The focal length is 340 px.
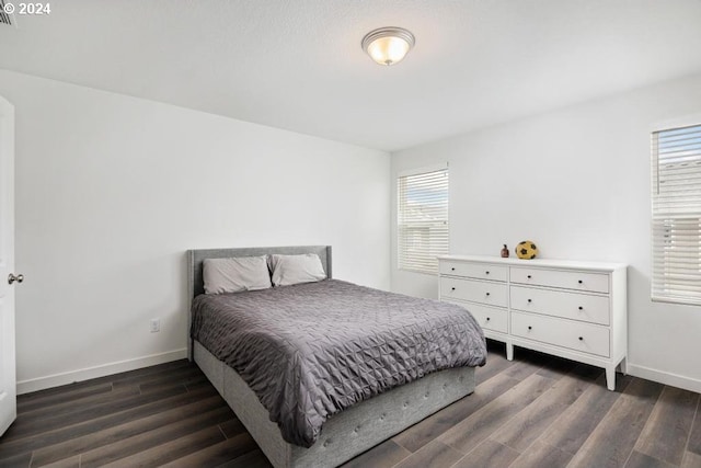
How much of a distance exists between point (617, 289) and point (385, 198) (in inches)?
115

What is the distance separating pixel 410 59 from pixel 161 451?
9.11 ft

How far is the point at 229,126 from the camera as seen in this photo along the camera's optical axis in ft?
11.3

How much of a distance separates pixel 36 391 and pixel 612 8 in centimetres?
442

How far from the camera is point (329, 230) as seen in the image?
426cm

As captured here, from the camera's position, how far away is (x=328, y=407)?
1570mm

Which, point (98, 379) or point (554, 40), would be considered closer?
point (554, 40)

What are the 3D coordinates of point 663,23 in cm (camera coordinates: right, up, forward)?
(175, 118, 190)

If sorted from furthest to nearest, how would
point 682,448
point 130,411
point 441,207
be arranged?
1. point 441,207
2. point 130,411
3. point 682,448

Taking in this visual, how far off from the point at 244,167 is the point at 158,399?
221 centimetres

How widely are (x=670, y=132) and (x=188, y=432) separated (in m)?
3.98

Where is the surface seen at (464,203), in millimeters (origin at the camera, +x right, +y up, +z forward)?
(1351, 362, 4008)

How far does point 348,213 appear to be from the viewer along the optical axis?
4465 millimetres

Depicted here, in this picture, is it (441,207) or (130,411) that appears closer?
(130,411)

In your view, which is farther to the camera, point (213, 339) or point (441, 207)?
point (441, 207)

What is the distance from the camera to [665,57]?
2264 millimetres

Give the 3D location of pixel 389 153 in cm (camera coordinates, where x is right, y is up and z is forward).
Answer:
(56, 116, 492)

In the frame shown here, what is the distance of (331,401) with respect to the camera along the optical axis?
5.22 ft

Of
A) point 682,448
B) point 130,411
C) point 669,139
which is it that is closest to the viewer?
point 682,448

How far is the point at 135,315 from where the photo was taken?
9.61ft

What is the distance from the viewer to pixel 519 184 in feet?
11.5

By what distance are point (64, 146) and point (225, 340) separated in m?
2.01

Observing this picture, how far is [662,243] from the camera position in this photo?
2650mm
